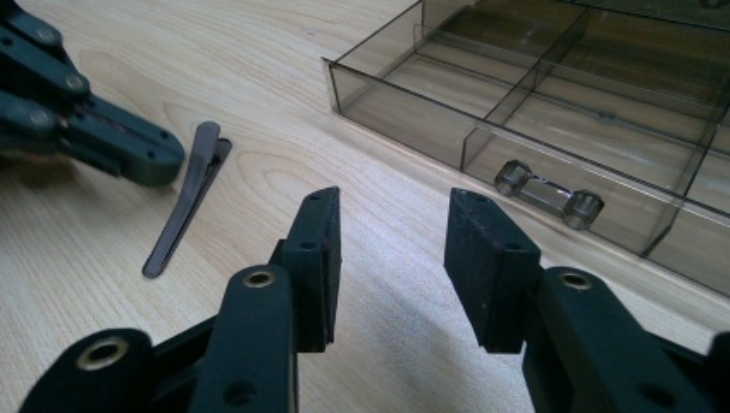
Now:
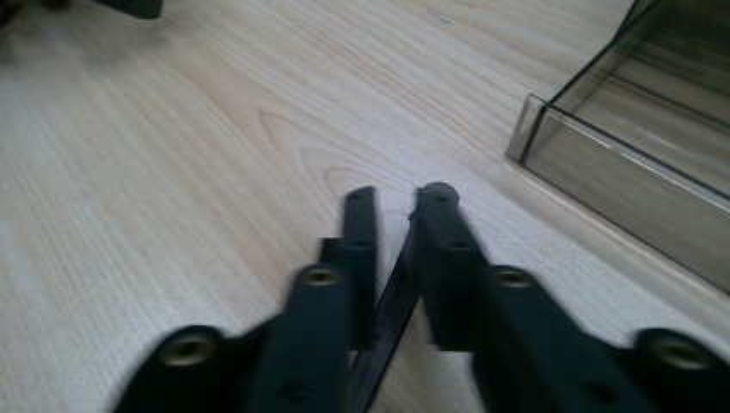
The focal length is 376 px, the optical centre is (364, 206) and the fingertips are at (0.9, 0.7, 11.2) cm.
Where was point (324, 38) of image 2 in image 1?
[220, 54]
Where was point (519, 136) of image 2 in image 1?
[330, 91]
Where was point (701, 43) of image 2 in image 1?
[483, 29]
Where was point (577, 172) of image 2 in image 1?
[380, 114]
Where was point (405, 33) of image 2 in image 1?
[280, 44]
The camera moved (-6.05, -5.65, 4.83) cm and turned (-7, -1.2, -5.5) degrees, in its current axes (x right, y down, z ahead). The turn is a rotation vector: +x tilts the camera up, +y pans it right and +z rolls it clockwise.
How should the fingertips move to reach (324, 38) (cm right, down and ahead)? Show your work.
In image 1: (220, 54)
Lens distortion: small
Corrected for the turn = (220, 54) rotated by (7, 1.2, 5.5) degrees = (239, -15)
Disparity in x = 239 − 324 = -85 px
Pixels from centre = 239 − 364 = -125 px
Depth = (focal length × move right − pixels from centre × move ahead) / disparity = (376 × (-6.05) − (-125) × 4.83) / (-85) = (-2274.8 − (-603.75)) / (-85) = -1671.05 / (-85) = 19.7 cm
Right of the camera = (x − centre x) × depth / focal length = (324 − 364) × 19.7 / 376 = -2.1 cm
Down from the camera = (y − centre y) × depth / focal length = (38 − 206) × 19.7 / 376 = -8.8 cm
Offset = (right, down, depth) − fingertips = (-2.1, -8.8, 19.7) − (0.9, 0.7, 11.2) = (-3.0, -9.5, 8.5) cm
Would closing now pinch that exact spot? no
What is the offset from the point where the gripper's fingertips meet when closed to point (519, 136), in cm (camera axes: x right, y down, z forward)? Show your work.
In image 1: (330, 91)
Lens distortion: small
Corrected for the turn = (330, 91) rotated by (7, 1.2, 5.5) degrees = (350, 36)
Disparity in x = 350 − 519 = -169 px
Pixels from centre = 350 − 364 = -14 px
Depth = (focal length × move right − pixels from centre × move ahead) / disparity = (376 × (-6.05) − (-14) × 4.83) / (-169) = (-2274.8 − (-67.62)) / (-169) = -2207.18 / (-169) = 13.1 cm
Right of the camera = (x − centre x) × depth / focal length = (519 − 364) × 13.1 / 376 = 5.4 cm
Down from the camera = (y − centre y) × depth / focal length = (136 − 206) × 13.1 / 376 = -2.4 cm
Offset = (right, down, depth) − fingertips = (5.4, -2.4, 13.1) − (0.9, 0.7, 11.2) = (4.5, -3.1, 1.9) cm
Would closing now pinch that exact spot? no
